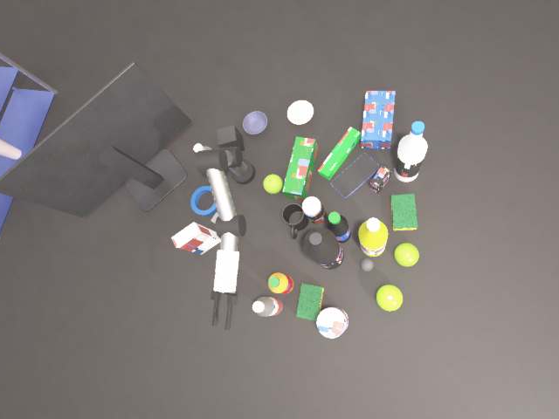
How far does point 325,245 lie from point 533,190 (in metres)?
0.677

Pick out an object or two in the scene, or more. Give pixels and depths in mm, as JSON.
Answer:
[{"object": "jar", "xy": [332, 322], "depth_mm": 913}, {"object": "bottle", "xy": [373, 236], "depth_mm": 862}, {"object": "bowl", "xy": [300, 112], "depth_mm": 1263}, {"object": "box", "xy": [340, 153], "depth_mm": 1149}]

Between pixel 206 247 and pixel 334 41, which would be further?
pixel 334 41

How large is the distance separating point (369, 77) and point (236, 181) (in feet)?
1.972

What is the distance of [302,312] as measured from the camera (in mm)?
1051

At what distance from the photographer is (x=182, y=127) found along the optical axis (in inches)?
47.89

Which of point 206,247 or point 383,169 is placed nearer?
point 383,169

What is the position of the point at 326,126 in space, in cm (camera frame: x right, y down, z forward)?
(16.6, -29.5, 122.8)

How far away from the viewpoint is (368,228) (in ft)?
2.648

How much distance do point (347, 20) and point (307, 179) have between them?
66.3 cm

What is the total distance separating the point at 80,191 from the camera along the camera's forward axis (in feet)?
3.762

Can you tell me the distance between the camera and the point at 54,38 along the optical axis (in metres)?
1.694

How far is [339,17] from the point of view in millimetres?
1330

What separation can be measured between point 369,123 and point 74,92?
1296 millimetres

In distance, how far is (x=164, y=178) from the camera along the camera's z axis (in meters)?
1.327

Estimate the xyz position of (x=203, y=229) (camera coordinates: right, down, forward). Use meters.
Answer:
(-0.238, 0.062, 1.116)

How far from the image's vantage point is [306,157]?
113.6 cm

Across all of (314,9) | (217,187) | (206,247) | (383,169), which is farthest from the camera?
(314,9)
